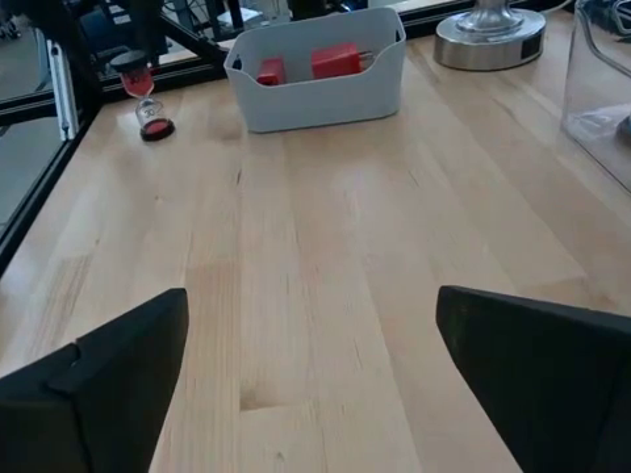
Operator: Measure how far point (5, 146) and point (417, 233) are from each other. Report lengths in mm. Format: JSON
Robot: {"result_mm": 3130}
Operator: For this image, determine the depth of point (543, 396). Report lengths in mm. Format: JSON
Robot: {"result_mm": 76}
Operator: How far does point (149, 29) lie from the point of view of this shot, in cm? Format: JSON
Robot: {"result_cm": 44.0}
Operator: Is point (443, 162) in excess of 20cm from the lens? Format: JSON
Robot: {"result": true}
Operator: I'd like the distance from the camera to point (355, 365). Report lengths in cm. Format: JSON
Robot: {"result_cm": 26.6}
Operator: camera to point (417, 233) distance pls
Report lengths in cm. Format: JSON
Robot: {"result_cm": 34.5}
